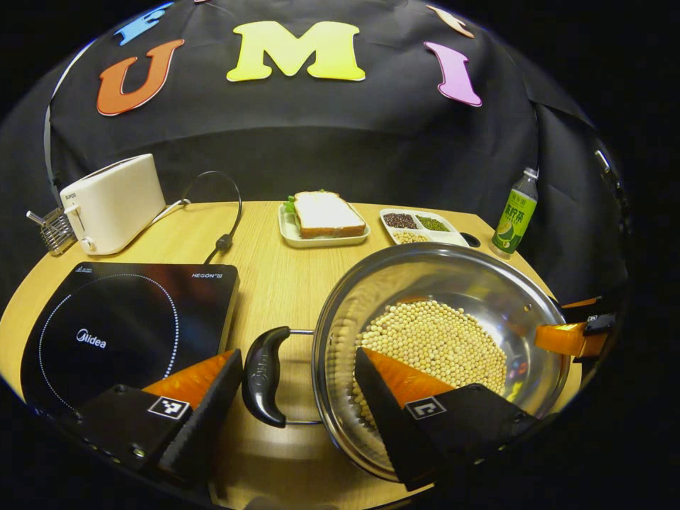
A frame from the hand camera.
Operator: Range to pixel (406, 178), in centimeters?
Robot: 55.1 cm
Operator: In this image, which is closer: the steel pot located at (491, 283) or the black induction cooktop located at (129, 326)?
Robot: the black induction cooktop
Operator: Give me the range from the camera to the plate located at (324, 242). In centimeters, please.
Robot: 32.4 cm
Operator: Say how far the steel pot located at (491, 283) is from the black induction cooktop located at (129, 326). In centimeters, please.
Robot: 36.8 cm
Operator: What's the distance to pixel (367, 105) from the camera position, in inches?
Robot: 16.6 in
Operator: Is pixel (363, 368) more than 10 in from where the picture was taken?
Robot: no
